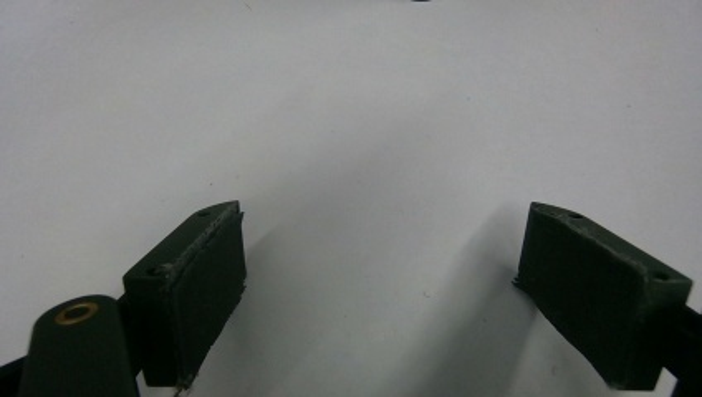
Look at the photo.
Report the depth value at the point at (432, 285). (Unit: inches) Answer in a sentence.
The z-distance from the camera to the point at (432, 285) is 4 inches.

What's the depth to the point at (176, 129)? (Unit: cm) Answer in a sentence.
From the viewpoint of this photo, the point at (176, 129) is 14 centimeters away.

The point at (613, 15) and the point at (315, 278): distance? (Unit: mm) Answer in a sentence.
The distance of the point at (613, 15) from the point at (315, 278) is about 181 millimeters.

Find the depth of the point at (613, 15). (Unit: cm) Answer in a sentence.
The point at (613, 15) has a depth from the camera of 17 centimeters.

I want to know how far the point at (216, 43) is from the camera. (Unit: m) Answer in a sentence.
In this image, the depth of the point at (216, 43) is roughly 0.16 meters.

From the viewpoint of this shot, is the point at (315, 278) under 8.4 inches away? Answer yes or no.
yes

